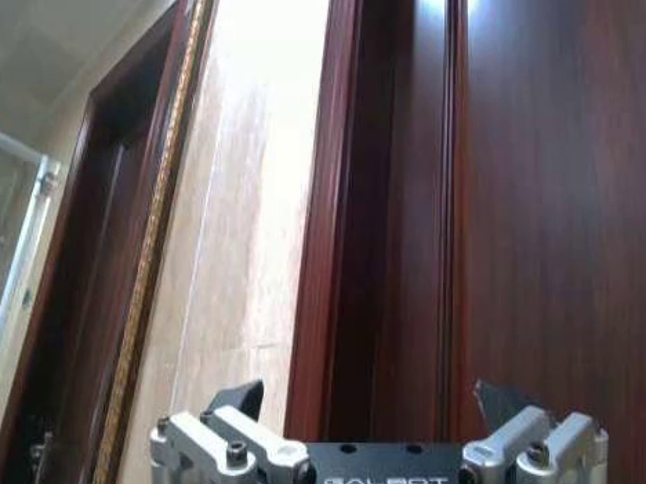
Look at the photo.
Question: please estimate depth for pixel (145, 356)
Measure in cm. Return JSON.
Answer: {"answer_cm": 73.9}

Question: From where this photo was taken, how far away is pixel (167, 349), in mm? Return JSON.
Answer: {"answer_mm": 740}

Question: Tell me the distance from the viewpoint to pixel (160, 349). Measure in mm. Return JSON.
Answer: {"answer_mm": 742}

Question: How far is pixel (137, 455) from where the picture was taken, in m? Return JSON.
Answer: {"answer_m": 0.692}

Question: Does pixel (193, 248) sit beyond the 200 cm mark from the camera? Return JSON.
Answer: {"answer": false}

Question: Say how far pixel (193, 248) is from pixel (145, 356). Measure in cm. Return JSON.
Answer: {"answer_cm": 15.3}

